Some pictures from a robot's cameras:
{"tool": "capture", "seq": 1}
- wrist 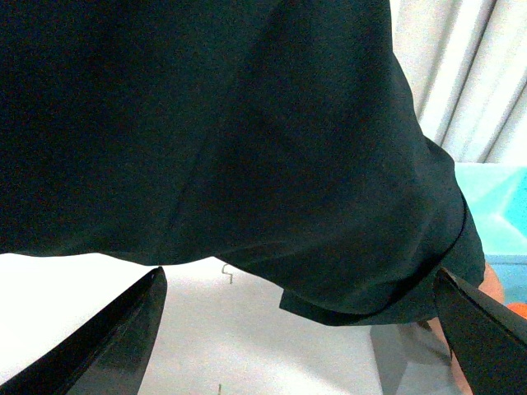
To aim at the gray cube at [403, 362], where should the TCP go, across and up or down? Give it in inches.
right by 4.4 inches, then down by 7.5 inches
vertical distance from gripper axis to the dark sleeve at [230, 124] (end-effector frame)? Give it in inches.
up by 1.8 inches
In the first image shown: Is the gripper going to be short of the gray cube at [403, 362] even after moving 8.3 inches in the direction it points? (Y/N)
N
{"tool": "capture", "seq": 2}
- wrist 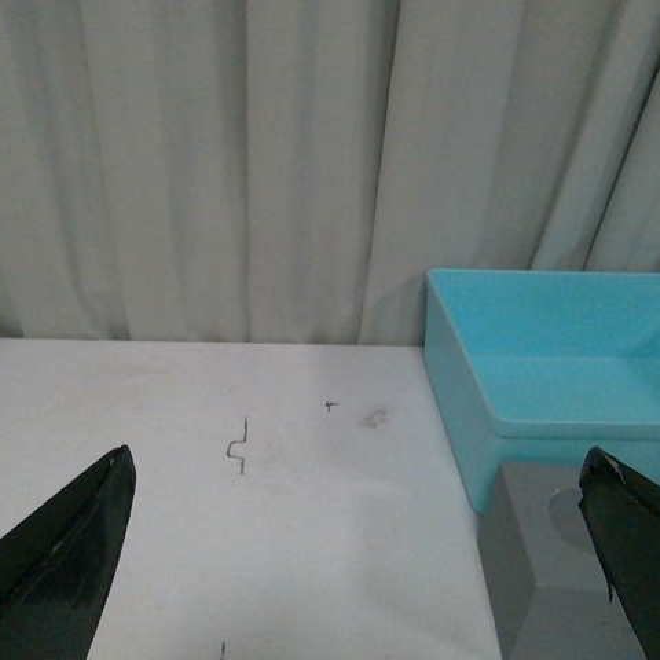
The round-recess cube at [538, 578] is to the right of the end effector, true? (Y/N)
Y
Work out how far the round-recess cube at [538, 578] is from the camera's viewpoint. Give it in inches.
10.9 inches
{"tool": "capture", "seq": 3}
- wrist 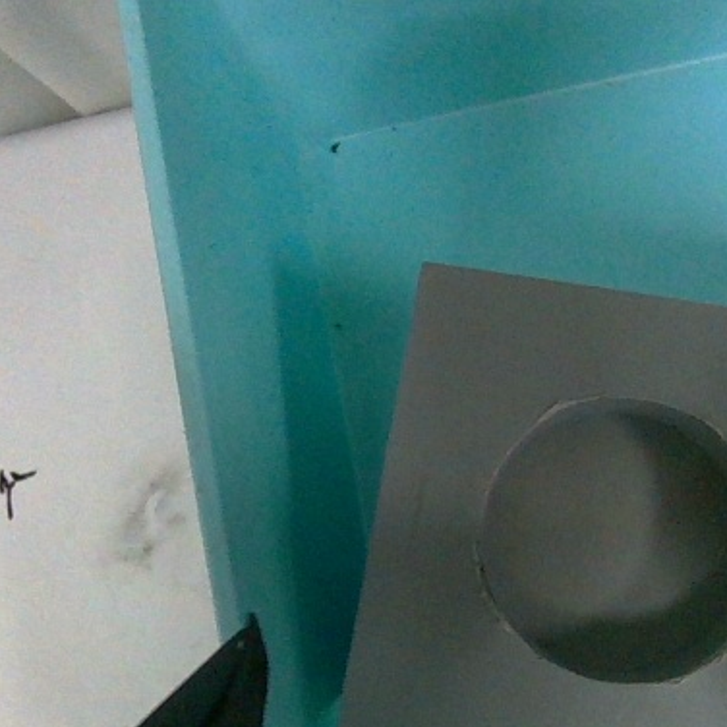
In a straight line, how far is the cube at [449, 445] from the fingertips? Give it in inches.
1.8 inches
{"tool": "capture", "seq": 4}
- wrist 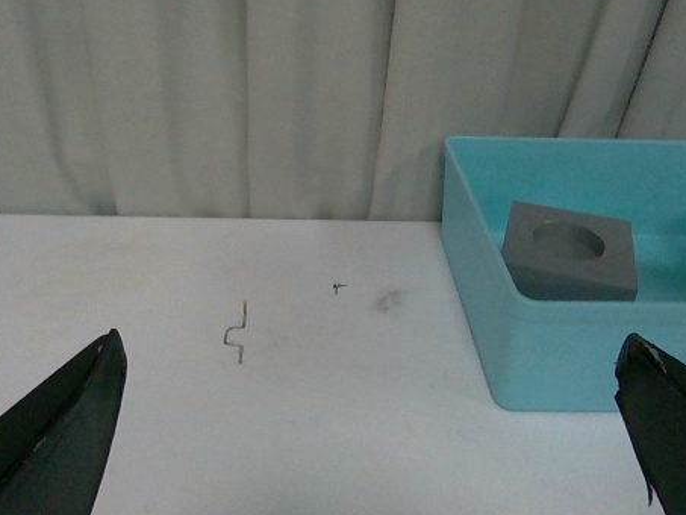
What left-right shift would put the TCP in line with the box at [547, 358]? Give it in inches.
right by 5.6 inches
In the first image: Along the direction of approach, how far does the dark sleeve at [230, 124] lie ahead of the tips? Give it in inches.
0.2 inches
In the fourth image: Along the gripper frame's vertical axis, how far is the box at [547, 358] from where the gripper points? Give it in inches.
down by 7.7 inches
